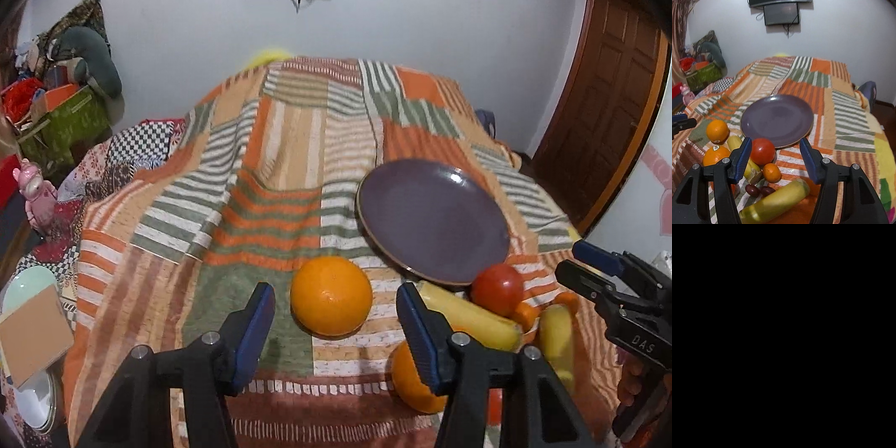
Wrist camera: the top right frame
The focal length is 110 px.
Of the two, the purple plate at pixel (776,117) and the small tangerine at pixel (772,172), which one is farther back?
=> purple plate
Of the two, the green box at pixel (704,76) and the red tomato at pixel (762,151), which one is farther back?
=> green box
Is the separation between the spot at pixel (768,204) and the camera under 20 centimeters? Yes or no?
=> Yes.
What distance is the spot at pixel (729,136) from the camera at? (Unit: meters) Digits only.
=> 0.247
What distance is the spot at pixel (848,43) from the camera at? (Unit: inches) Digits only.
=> 36.7
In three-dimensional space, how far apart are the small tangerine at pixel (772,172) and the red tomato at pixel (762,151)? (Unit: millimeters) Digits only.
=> 40
